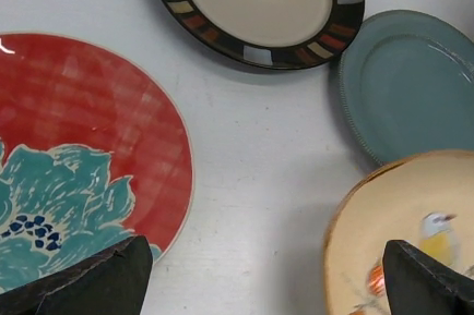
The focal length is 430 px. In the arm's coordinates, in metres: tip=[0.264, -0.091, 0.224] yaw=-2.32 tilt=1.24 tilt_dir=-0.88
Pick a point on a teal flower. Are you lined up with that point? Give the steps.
Teal flower: pixel (20, 218)
Where the gripper would land, going straight down: (179, 302)
Gap right in the image ≈ -0.118 m
Gap up in the image ≈ 0.053 m
Image right, in the arm's axes = (cos(yaw), sin(yaw)) = (cos(-2.32), sin(-2.32)) = (-0.681, -0.732)
Image up, in the arm's axes = (-sin(yaw), cos(yaw)) = (0.732, -0.681)
Move = gap right · image right + gap up · image up = -0.118 · (-0.681, -0.732) + 0.053 · (0.732, -0.681) = (0.119, 0.050) m
New position = tip + move = (0.264, -0.091) + (0.119, 0.050) = (0.383, -0.041) m
Distance to move = √(0.119² + 0.050²) = 0.129 m
Lined up (within 0.02 m)? 0.129 ≥ 0.02, so no
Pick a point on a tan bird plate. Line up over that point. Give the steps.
Tan bird plate: pixel (471, 209)
Where the gripper would land, going straight down: (179, 302)
Gap right in the image ≈ 0.203 m
Gap up in the image ≈ 0.069 m
Image right, in the arm's axes = (cos(yaw), sin(yaw)) = (cos(-2.32), sin(-2.32)) = (-0.681, -0.732)
Image up, in the arm's axes = (-sin(yaw), cos(yaw)) = (0.732, -0.681)
Move = gap right · image right + gap up · image up = 0.203 · (-0.681, -0.732) + 0.069 · (0.732, -0.681) = (-0.088, -0.196) m
New position = tip + move = (0.264, -0.091) + (-0.088, -0.196) = (0.176, -0.287) m
Distance to move = √((-0.088)² + (-0.196)²) = 0.215 m
Lined up already (within 0.02 m)? 0.215 ≥ 0.02, so no
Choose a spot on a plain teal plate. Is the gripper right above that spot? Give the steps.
Plain teal plate: pixel (421, 89)
Where the gripper would land, going straight down: (179, 302)
Gap right in the image ≈ 0.236 m
Gap up in the image ≈ 0.233 m
Image right, in the arm's axes = (cos(yaw), sin(yaw)) = (cos(-2.32), sin(-2.32)) = (-0.681, -0.732)
Image up, in the arm's axes = (-sin(yaw), cos(yaw)) = (0.732, -0.681)
Move = gap right · image right + gap up · image up = 0.236 · (-0.681, -0.732) + 0.233 · (0.732, -0.681) = (0.010, -0.331) m
New position = tip + move = (0.264, -0.091) + (0.010, -0.331) = (0.274, -0.422) m
Distance to move = √(0.010² + (-0.331)²) = 0.331 m
Lined up (within 0.02 m)? 0.331 ≥ 0.02, so no
